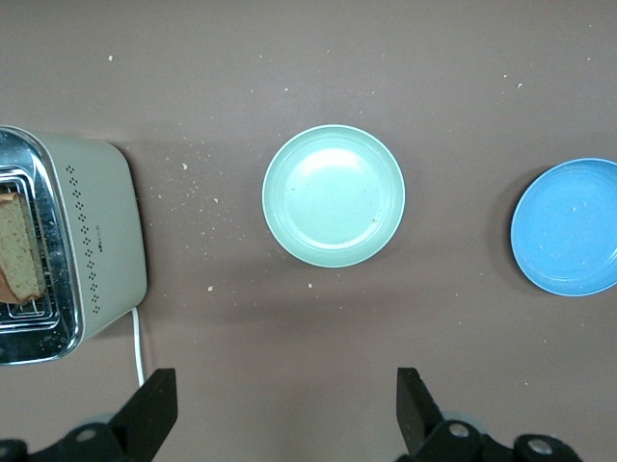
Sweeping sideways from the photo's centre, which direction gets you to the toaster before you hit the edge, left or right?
left
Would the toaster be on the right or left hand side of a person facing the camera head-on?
right
